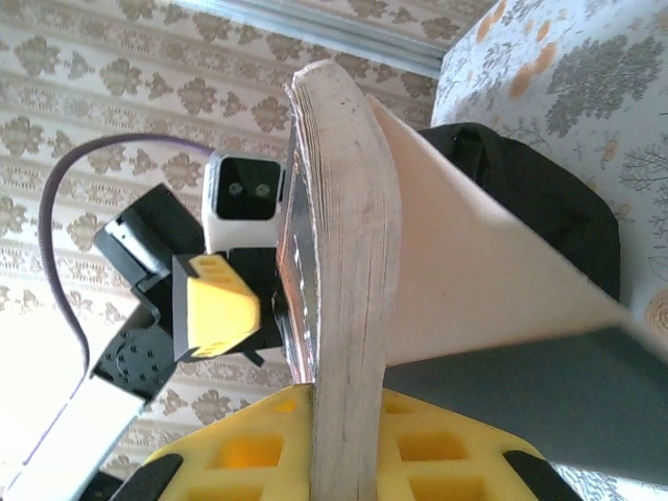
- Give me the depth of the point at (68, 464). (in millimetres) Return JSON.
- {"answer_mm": 363}
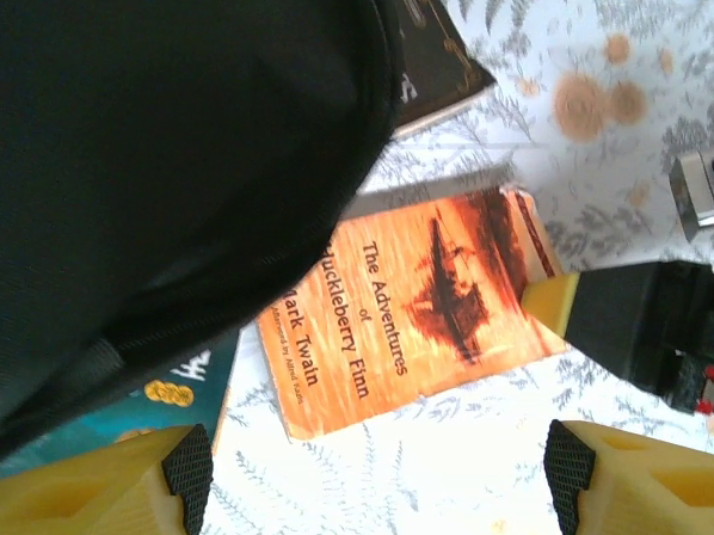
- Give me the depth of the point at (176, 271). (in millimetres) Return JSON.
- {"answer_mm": 148}
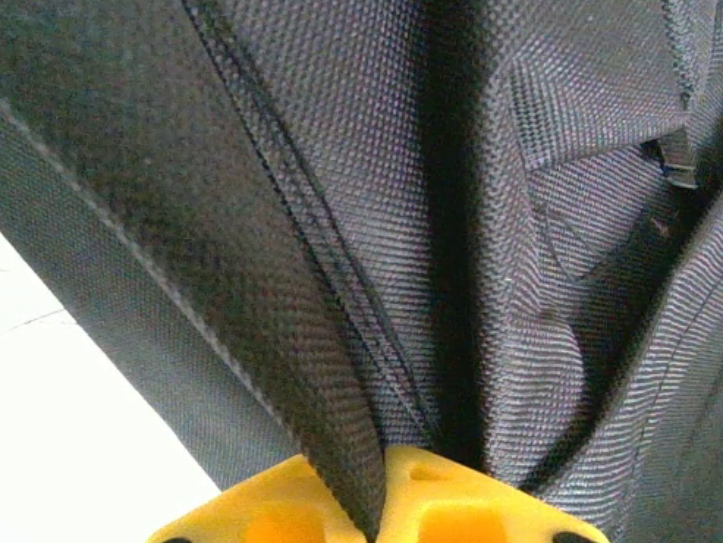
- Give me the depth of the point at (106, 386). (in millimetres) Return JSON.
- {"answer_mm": 155}
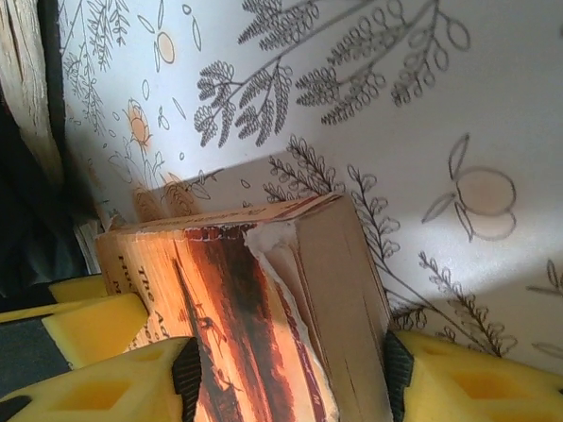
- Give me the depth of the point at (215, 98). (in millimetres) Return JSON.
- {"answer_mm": 106}
